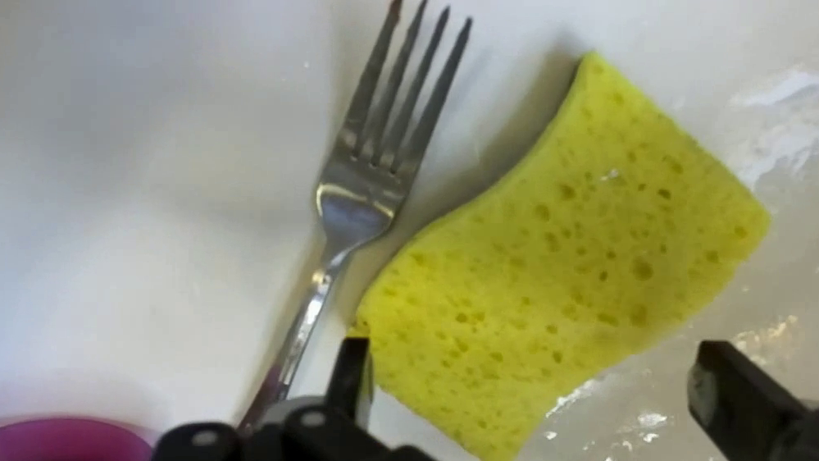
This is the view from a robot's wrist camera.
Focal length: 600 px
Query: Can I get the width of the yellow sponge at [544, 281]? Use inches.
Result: 2.6
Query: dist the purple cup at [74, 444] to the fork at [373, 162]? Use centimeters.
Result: 14.7
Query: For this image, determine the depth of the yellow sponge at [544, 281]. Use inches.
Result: 6.9
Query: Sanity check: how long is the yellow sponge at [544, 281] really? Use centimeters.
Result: 11.3
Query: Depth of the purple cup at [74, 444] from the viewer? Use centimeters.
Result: 21.5
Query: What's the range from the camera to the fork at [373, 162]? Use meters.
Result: 0.185
